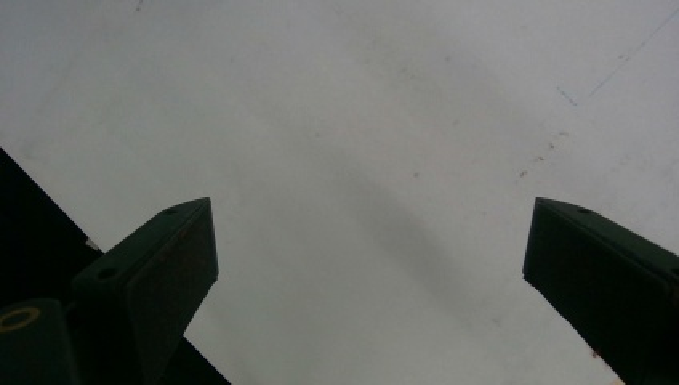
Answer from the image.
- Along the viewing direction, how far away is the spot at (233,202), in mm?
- 203 mm.
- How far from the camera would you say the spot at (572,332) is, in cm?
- 19.1 cm.
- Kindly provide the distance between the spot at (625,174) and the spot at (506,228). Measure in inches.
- 2.7 in.
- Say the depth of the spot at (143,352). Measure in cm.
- 6.2 cm.
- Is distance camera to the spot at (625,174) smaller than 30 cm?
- Yes.
